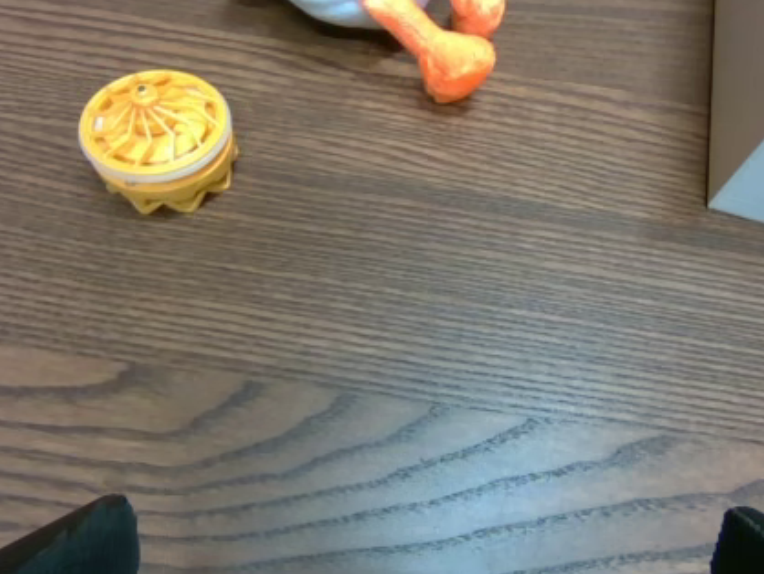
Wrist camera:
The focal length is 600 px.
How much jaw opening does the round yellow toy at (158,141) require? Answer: around 0.051 m
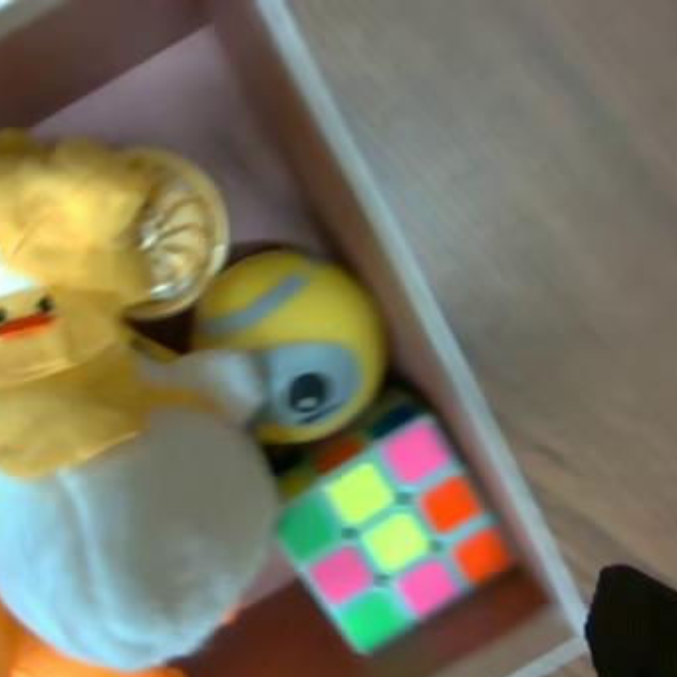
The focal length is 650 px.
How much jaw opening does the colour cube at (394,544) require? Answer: around 0.055 m
